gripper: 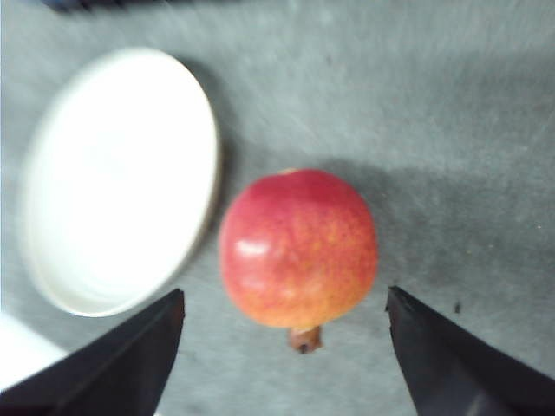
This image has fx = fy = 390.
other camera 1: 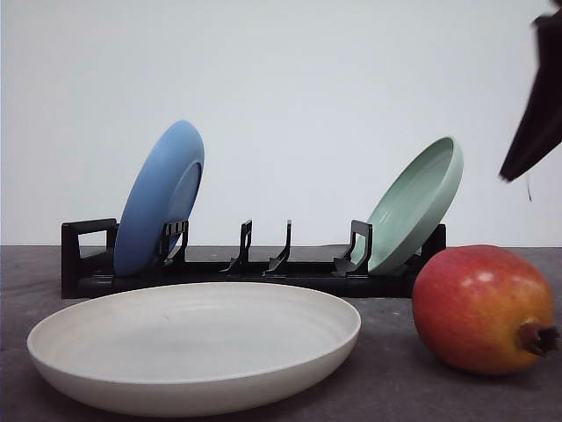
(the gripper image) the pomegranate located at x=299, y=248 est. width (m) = 0.07
